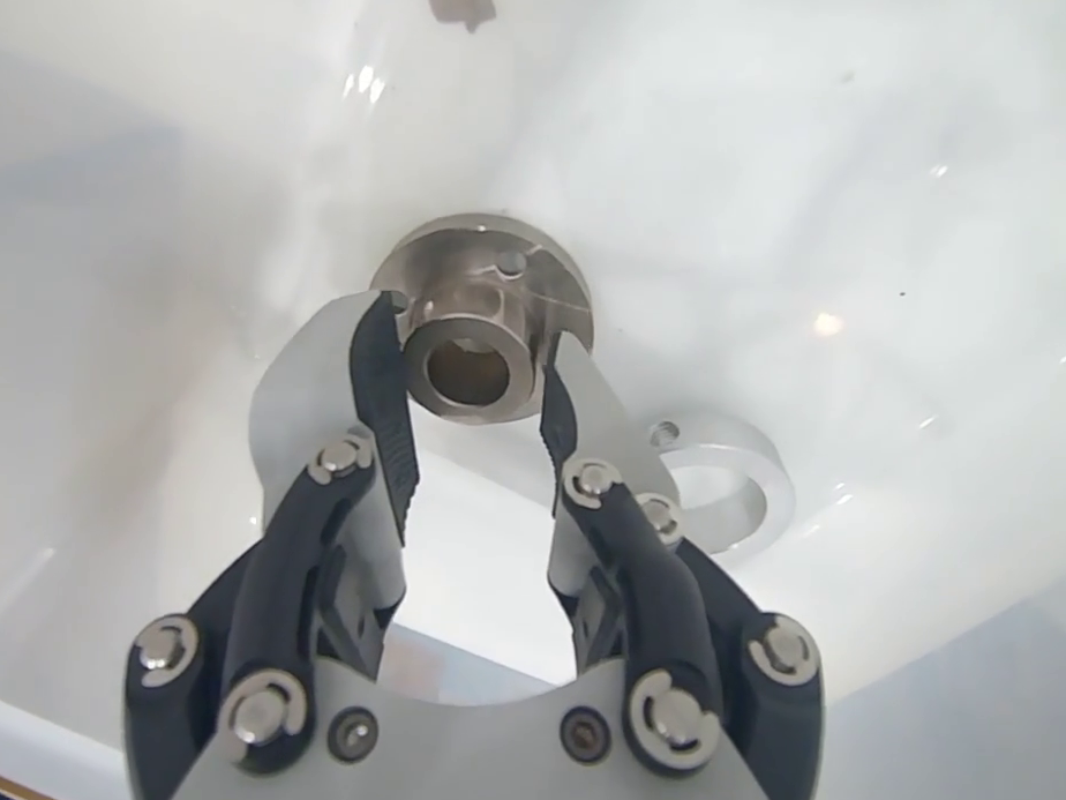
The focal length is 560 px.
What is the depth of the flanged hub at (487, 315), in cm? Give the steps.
Real size ≈ 4.3 cm
Endpoints: (407, 347), (582, 278)
Size in pixels = √((582 - 407)² + (347 - 278)²) = 188 px
Distance from the camera = focal length × real size / size in pixels = 560 × 4.3 / 188 = 12.8 cm
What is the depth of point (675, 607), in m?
0.07
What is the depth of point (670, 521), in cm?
8.7
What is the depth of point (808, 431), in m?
0.15
